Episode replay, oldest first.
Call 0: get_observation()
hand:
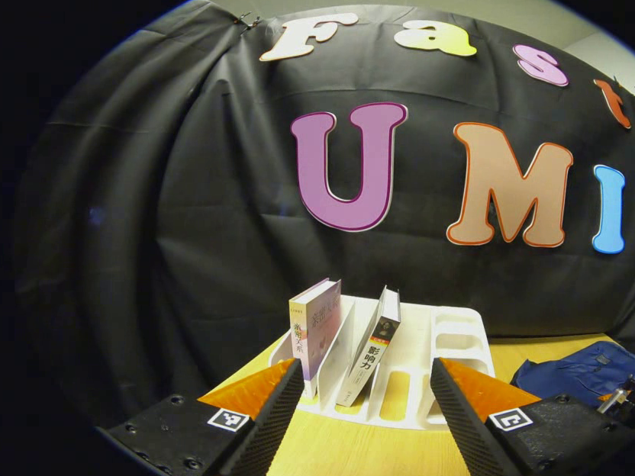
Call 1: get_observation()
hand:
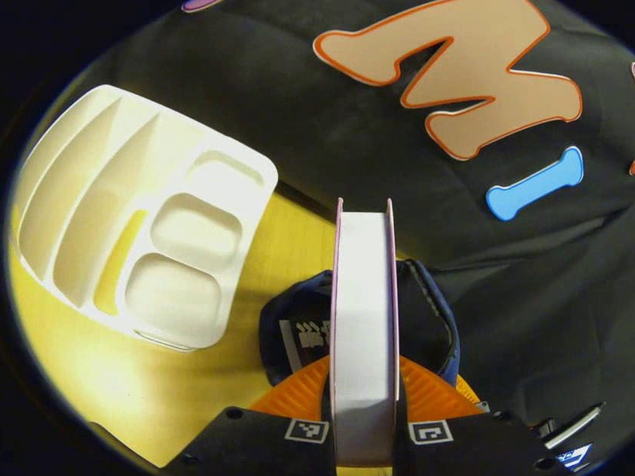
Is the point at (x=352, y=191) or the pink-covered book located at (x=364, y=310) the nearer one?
the pink-covered book located at (x=364, y=310)
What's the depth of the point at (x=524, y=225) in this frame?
about 45.7 cm
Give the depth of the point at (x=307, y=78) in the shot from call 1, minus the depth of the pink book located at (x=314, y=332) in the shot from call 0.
-10.0 cm
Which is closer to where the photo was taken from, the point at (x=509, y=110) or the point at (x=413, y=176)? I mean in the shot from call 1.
the point at (x=509, y=110)
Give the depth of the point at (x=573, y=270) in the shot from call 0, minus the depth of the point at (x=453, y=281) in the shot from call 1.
-38.5 cm
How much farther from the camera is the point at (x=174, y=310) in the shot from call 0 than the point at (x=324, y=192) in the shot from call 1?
13.9 cm
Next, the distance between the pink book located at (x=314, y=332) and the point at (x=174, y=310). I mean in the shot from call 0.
about 50.4 cm
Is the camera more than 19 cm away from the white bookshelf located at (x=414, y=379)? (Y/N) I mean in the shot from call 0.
Y
